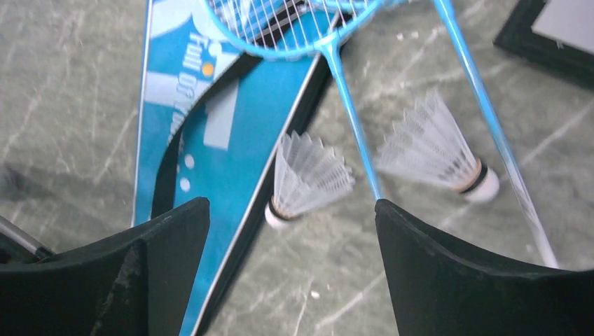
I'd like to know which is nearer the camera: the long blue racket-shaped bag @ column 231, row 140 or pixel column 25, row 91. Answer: The long blue racket-shaped bag @ column 231, row 140.
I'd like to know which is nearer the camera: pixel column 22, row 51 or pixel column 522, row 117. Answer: Pixel column 522, row 117.
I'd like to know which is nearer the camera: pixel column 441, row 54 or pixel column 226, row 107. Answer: Pixel column 441, row 54.
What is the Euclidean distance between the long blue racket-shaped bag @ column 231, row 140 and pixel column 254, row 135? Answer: 24 mm.
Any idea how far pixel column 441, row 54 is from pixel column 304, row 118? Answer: 112 mm.
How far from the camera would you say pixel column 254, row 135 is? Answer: 262 mm.
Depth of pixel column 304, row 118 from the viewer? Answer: 249 mm.
